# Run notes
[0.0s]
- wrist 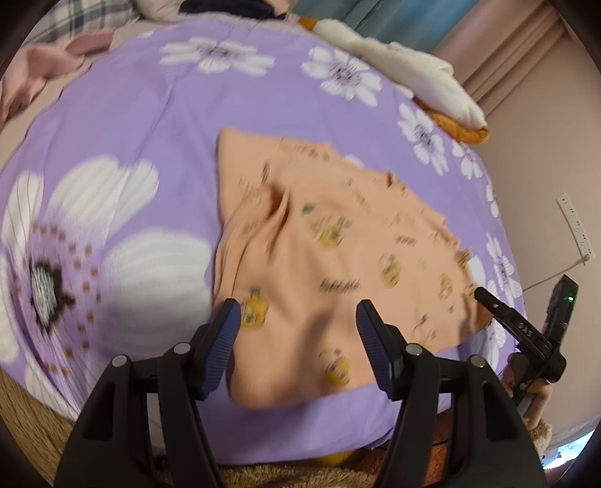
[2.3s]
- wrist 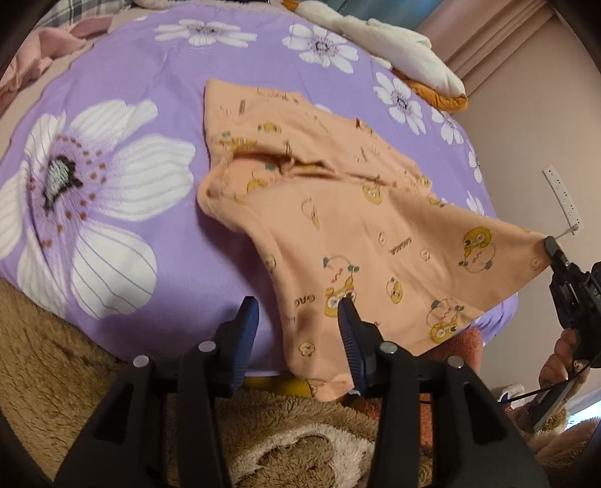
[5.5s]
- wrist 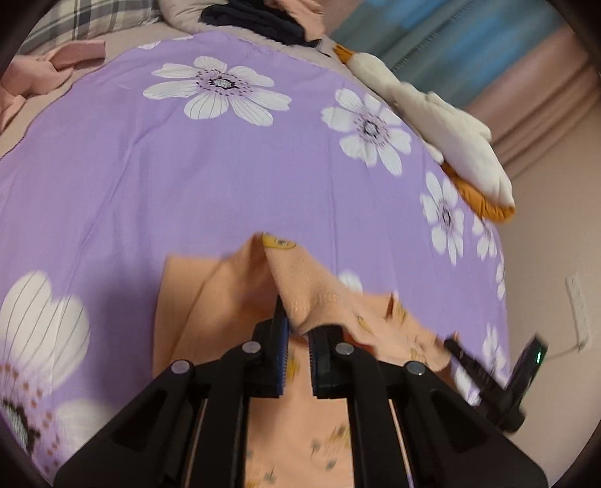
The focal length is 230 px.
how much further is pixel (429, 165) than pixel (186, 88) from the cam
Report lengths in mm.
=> 261 mm farther.
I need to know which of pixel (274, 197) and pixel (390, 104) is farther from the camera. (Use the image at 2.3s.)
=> The more distant is pixel (390, 104).
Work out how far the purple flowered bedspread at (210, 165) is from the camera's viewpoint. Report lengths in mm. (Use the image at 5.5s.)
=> 214 mm or so.
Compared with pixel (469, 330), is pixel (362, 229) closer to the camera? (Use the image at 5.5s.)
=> Yep
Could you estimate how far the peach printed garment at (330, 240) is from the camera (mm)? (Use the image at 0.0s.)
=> The peach printed garment at (330, 240) sits about 162 mm away.
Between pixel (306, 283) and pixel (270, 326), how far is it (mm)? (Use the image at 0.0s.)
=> 36 mm or so.
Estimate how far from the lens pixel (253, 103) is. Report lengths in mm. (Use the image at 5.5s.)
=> Its depth is about 313 mm.
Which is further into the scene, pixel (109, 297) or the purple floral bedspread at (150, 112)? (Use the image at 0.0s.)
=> The purple floral bedspread at (150, 112) is deeper.
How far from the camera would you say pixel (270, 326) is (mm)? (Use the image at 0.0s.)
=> Depth: 122 mm.
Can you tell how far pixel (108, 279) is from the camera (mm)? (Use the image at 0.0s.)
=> That's 101 mm.
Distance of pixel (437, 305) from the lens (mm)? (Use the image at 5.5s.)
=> 338 mm from the camera.
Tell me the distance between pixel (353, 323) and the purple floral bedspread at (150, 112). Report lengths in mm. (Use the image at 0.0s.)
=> 275 mm or so.
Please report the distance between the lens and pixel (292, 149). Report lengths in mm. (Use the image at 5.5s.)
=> 305 mm from the camera.
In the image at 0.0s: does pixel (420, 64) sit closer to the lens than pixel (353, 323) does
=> Nope
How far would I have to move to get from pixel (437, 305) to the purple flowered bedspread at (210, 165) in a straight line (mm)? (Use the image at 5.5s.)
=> Approximately 395 mm.
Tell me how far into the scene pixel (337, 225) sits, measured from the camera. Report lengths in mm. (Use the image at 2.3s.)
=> 171 mm, roughly.
